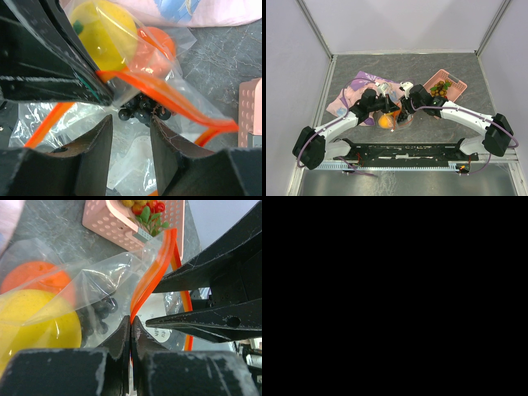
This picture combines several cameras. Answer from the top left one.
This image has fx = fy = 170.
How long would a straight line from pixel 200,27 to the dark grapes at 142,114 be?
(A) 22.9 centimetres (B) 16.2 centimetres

B

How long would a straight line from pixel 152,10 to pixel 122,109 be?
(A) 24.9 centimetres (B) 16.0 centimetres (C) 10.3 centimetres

B

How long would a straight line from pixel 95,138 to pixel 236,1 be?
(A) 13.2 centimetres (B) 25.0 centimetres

B

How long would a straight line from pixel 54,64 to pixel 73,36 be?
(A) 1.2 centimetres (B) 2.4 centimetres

B

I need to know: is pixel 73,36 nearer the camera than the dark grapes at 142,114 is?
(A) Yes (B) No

A

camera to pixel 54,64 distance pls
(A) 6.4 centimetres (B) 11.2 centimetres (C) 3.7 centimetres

B

